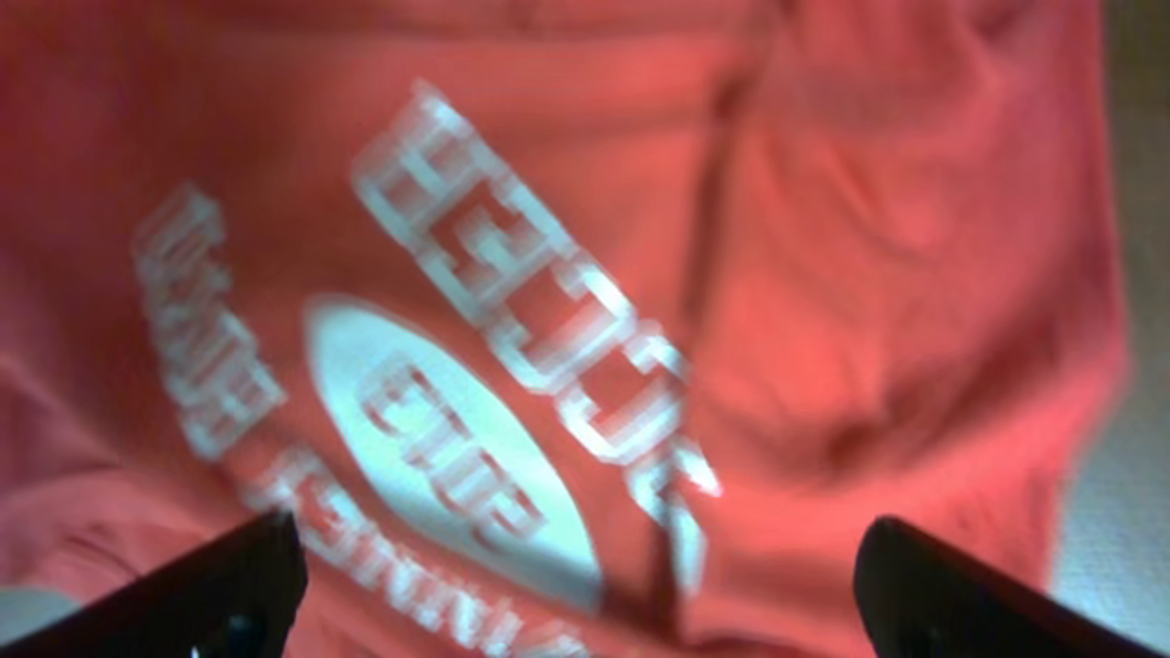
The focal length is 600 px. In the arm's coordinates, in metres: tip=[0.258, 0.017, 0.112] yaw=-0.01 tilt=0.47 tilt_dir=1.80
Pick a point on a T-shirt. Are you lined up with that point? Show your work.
T-shirt: at (595, 291)
Going straight down, the gripper lands at: (622, 432)
Error right in the picture ≈ -0.010 m
Error up in the picture ≈ 0.052 m
Picture right, in the arm's axes = (cos(yaw), sin(yaw)) = (cos(-0.01), sin(-0.01)) = (1.000, -0.010)
Picture up, in the arm's axes = (-sin(yaw), cos(yaw)) = (0.010, 1.000)
Move = error right * picture right + error up * picture up = -0.010 * (1.000, -0.010) + 0.052 * (0.010, 1.000) = (-0.009, 0.052) m
Goal = tip + move = (0.258, 0.017) + (-0.009, 0.052) = (0.249, 0.069) m
Length of the move = sqrt((-0.009)^2 + 0.052^2) = 0.053 m
Lined up (within 0.02 m)? 0.053 >= 0.02, so no
